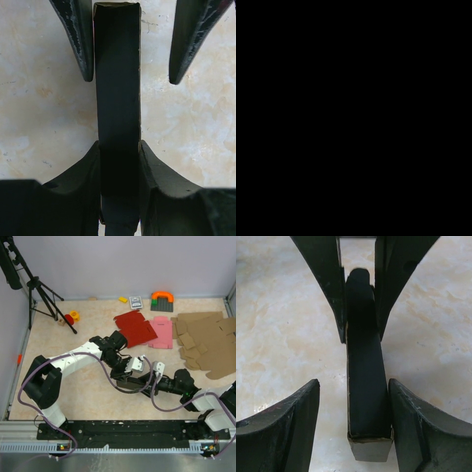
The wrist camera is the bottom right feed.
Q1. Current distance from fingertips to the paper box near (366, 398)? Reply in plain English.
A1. Measured from the fingertips, the paper box near (366, 398) is 1.0 in away.

